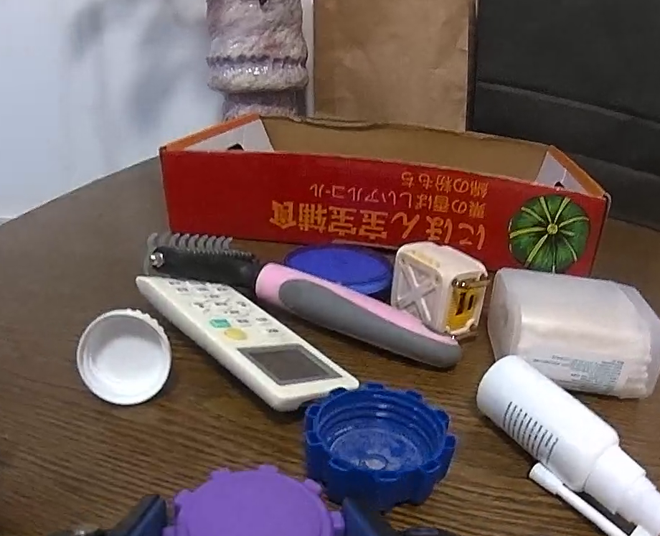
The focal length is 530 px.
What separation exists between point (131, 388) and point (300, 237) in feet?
0.666

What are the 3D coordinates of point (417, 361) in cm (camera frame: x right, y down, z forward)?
(4.3, 4.5, 25.7)

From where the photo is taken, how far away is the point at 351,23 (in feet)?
2.131

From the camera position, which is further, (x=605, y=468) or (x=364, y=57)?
(x=364, y=57)

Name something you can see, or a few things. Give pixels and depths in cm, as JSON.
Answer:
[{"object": "upturned cap", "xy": [125, 358], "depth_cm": 21.7}, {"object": "red box", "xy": [383, 214], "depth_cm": 37.3}, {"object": "table", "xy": [24, 308], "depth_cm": 29.8}]

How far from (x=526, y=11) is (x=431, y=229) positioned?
0.358 m

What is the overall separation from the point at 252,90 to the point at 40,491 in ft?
1.880

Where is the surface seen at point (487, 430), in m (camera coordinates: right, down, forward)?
(0.068, 0.066, 0.212)

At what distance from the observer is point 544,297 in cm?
24.5

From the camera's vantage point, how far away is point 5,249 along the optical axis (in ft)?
1.307

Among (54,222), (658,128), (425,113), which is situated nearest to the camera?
(54,222)

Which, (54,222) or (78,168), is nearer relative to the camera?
(54,222)

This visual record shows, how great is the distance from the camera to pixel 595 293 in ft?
0.822

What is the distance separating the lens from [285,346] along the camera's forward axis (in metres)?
0.235

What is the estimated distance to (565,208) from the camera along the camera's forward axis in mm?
341

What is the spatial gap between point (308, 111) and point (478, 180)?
1.523 feet

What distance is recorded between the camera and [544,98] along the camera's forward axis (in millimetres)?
563

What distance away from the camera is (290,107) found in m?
0.691
